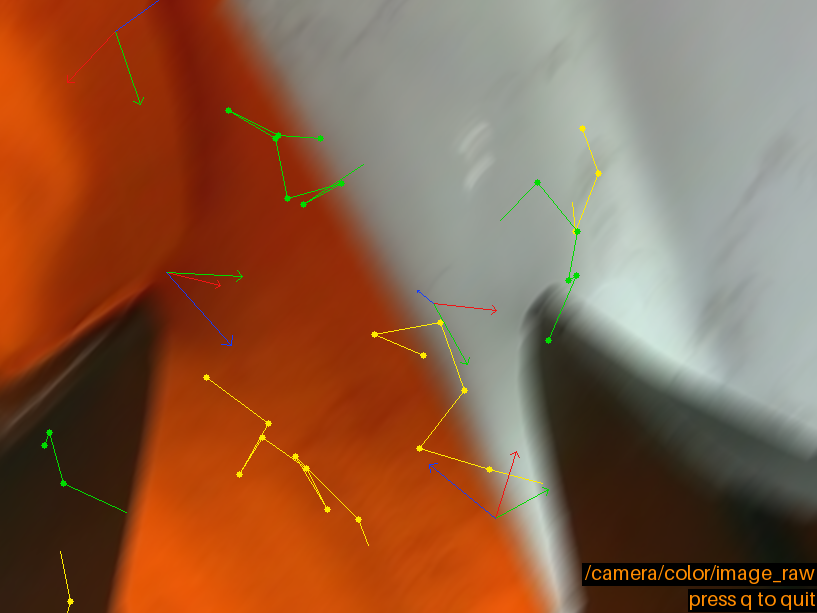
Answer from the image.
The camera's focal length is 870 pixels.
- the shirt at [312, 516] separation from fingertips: 3.9 cm
